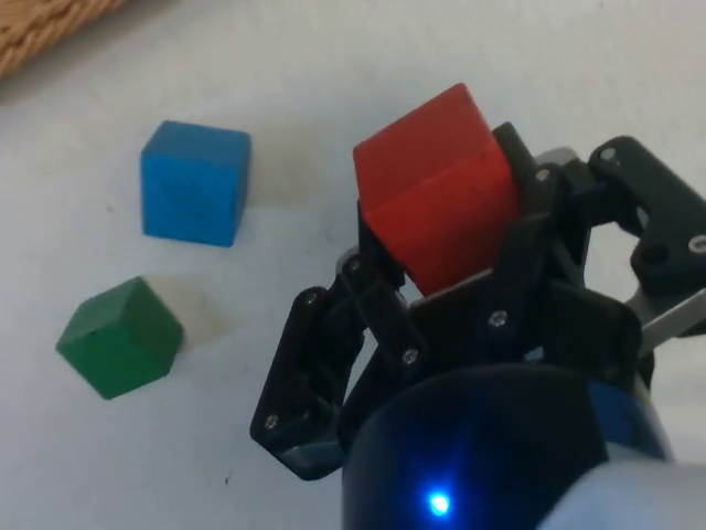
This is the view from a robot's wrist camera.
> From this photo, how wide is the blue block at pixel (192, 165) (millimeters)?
57 mm
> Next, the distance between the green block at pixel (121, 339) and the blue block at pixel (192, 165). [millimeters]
126 mm
